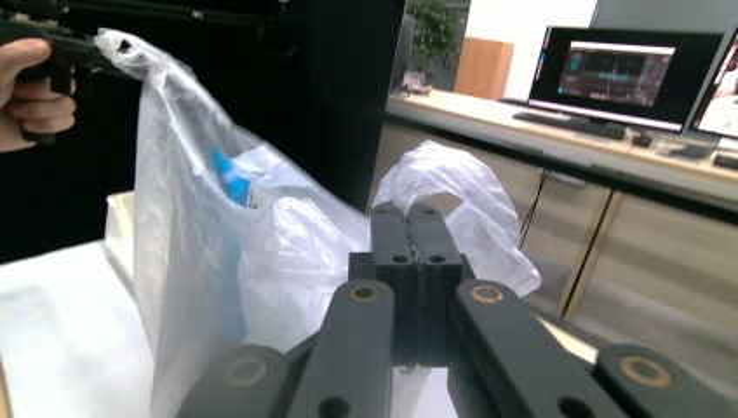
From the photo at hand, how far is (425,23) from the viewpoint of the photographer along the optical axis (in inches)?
163.46

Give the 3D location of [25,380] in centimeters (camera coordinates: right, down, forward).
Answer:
(-34.6, 17.3, 38.0)

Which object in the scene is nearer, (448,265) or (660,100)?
(448,265)

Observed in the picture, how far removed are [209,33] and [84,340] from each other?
1.33 meters

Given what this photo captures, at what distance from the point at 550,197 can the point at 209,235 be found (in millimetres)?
1530

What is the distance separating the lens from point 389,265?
0.280 feet

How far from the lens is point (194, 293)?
0.17m

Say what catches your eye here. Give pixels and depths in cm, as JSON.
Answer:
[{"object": "bag", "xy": [190, 227], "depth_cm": 16.9}]

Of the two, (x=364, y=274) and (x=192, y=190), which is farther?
(x=192, y=190)

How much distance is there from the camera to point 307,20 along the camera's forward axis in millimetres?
1618

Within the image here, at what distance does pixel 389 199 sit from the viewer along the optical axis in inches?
5.89

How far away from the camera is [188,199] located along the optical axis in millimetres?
170

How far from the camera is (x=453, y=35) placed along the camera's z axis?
408.7 cm

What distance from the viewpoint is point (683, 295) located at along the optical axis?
132.2 cm

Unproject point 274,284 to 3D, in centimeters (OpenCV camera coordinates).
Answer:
(-3.8, 3.1, 15.4)

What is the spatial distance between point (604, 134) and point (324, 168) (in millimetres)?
1210

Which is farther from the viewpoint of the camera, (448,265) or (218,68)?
(218,68)

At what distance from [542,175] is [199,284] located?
151.2cm
